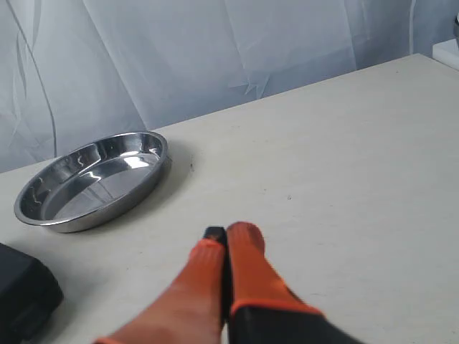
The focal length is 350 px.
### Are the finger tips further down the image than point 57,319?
no

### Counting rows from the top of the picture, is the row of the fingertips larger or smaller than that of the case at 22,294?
smaller

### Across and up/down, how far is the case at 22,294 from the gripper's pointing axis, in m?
0.196 to the left; 0.171 down

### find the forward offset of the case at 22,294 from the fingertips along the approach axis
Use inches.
7.0

